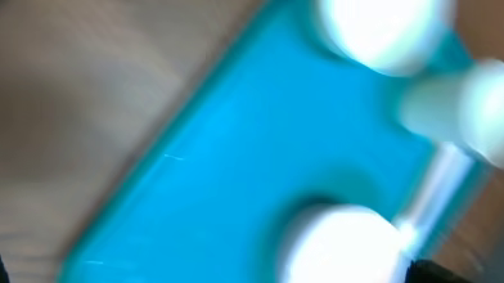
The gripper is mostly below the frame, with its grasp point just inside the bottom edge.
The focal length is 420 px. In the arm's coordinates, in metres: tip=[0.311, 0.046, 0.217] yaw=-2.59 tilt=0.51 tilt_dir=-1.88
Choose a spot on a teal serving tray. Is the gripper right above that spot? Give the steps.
Teal serving tray: pixel (284, 138)
Spot straight below the gripper: (83, 134)
Error right in the image ≈ 0.167 m
Error up in the image ≈ -0.010 m
Image right, in the arm's axes = (cos(yaw), sin(yaw)) = (cos(-2.59), sin(-2.59)) = (-0.852, -0.524)
Image up, in the arm's axes = (-sin(yaw), cos(yaw)) = (0.524, -0.852)
Move = error right * image right + error up * image up = 0.167 * (-0.852, -0.524) + (-0.010) * (0.524, -0.852) = (-0.148, -0.079) m
Goal = tip + move = (0.311, 0.046) + (-0.148, -0.079) = (0.163, -0.033) m
Distance to move = sqrt((-0.148)^2 + (-0.079)^2) = 0.168 m
Lined up (within 0.02 m)? 0.168 >= 0.02, so no
